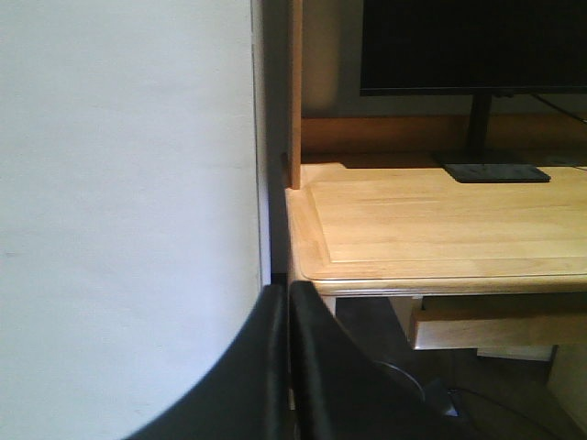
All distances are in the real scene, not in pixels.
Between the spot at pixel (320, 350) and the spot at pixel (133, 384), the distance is 101.0 cm.
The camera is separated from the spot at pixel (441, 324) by 57.7 cm.
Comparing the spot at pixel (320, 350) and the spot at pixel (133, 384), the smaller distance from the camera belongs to the spot at pixel (320, 350).
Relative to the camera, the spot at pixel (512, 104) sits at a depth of 105.6 cm.
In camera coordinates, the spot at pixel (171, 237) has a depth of 84.0 cm.
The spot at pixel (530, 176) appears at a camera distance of 84.6 cm.
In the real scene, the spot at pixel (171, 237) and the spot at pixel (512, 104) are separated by 81.6 cm, point to point.
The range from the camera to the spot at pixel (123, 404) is 98.8 cm.
